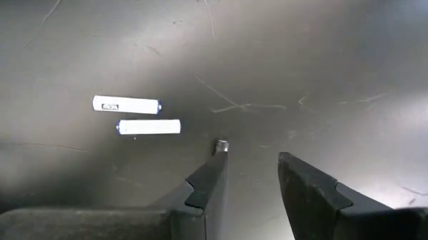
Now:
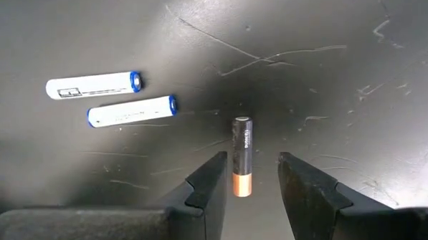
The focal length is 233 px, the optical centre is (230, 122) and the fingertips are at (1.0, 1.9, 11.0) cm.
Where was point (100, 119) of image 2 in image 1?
[127, 128]
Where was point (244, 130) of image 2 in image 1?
[224, 148]
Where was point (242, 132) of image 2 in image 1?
[223, 149]
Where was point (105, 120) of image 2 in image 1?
[130, 129]
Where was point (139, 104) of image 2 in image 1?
[158, 122]
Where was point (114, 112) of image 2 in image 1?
[139, 125]
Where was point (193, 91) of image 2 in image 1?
[193, 119]
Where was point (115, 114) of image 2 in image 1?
[140, 127]
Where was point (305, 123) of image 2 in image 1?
[258, 149]
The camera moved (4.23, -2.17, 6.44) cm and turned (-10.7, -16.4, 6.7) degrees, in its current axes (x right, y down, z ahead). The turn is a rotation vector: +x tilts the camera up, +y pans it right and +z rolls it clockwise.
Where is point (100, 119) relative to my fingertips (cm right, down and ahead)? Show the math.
Match in image 1: (127, 128)
Lens distortion: small
With the camera's turn undone = (127, 128) rotated by (10.7, 16.4, -6.7) degrees = (198, 93)
Parallax in x = 198 - 100 = 98 px
Pixels from centre = 198 - 230 = -32 px
Depth = (focal length × move right - pixels from centre × move ahead) / parallax = (233 × 4.23 - (-32) × 6.44) / 98 = (985.59 - (-206.08)) / 98 = 1191.67 / 98 = 12.2 cm
Right of the camera ≈ -7.0 cm
Down from the camera ≈ -0.2 cm
From the fingertips = (right, down, depth) - fingertips = (-7.0, -0.2, 12.2) - (1.0, 1.9, 11.0) = (-8.0, -2.1, 1.2) cm
Would closing now pinch that exact spot? no
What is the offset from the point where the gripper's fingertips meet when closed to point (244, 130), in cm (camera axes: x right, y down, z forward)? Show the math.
Match in image 1: (224, 148)
Lens distortion: small
With the camera's turn undone = (224, 148) rotated by (10.7, 16.4, -6.7) degrees = (293, 101)
Parallax in x = 293 - 244 = 49 px
Pixels from centre = 293 - 230 = 63 px
Depth = (focal length × move right - pixels from centre × move ahead) / parallax = (233 × 4.23 - 63 × 6.44) / 49 = (985.59 - 405.72) / 49 = 579.87 / 49 = 11.8 cm
Right of the camera = (x - centre x) × depth / focal length = (244 - 230) × 11.8 / 233 = 0.7 cm
Down from the camera = (y - centre y) × depth / focal length = (130 - 122) × 11.8 / 233 = 0.4 cm
From the fingertips = (right, down, depth) - fingertips = (0.7, 0.4, 11.8) - (1.0, 1.9, 11.0) = (-0.3, -1.5, 0.8) cm
Would closing now pinch that exact spot? maybe
